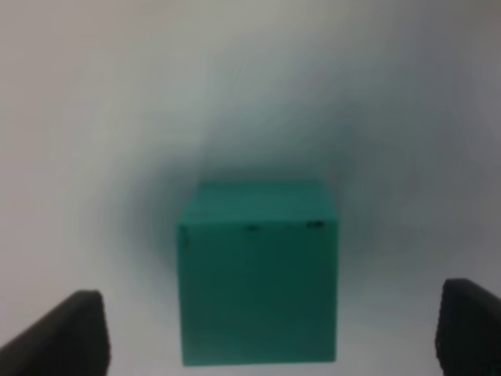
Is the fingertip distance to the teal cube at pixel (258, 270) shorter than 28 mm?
yes
